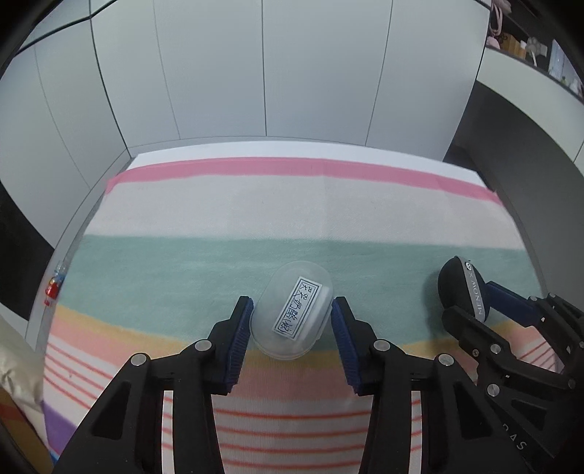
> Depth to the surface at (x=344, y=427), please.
Maybe 100 mm.
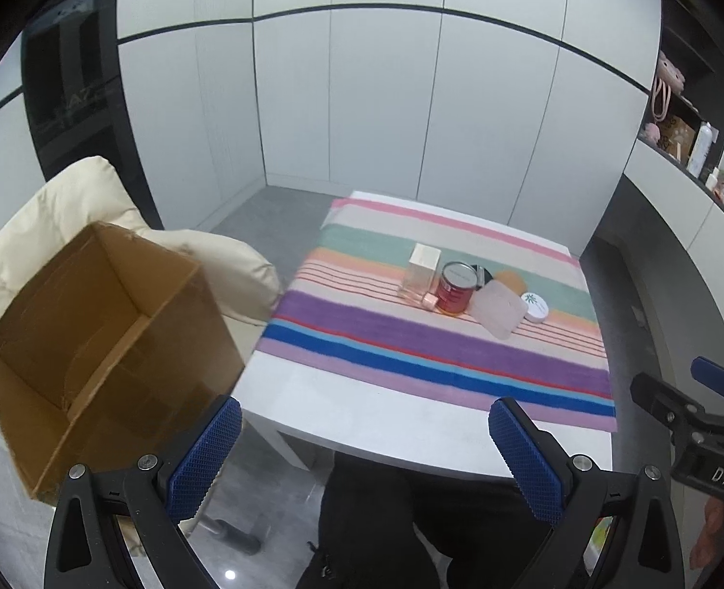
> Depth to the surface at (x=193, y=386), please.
Maybe 262 mm.
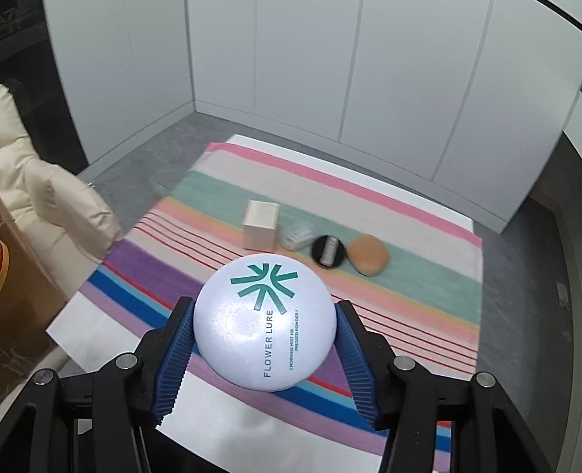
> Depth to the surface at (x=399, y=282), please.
Maybe 415 mm.
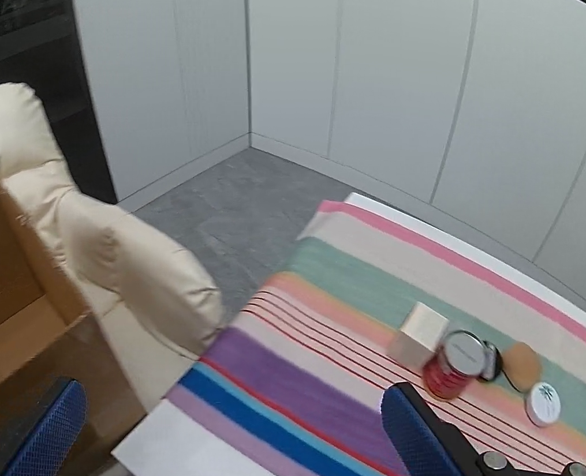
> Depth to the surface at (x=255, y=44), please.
Maybe 1374 mm.
